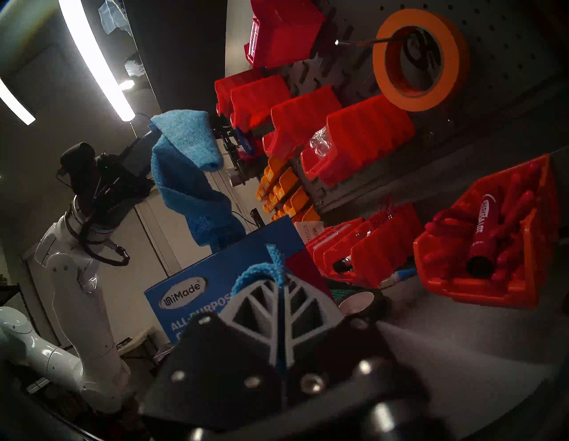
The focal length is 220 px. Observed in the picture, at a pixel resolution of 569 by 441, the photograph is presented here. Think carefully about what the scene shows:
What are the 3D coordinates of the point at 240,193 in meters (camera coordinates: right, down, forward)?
(-0.490, -0.303, 2.638)

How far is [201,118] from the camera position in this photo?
0.772 ft

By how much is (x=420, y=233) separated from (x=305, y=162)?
226 mm

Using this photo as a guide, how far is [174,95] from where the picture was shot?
80.3 centimetres

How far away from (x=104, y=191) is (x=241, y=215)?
2498mm

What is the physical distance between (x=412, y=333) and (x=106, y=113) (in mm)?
2857

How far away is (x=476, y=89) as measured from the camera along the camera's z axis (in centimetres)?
20.0

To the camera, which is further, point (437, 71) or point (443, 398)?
point (437, 71)

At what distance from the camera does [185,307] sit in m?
0.219

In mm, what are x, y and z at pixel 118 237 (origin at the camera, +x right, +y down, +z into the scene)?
(-1913, 231, 2353)

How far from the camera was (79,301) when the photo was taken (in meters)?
0.288

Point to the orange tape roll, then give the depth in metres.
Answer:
(419, 59), 0.228 metres

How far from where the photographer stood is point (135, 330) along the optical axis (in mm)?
2205

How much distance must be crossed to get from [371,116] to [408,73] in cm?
8.0

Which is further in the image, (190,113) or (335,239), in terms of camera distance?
(335,239)

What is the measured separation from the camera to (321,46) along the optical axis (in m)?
0.378

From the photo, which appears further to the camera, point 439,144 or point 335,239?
point 335,239

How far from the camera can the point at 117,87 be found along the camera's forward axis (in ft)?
2.503
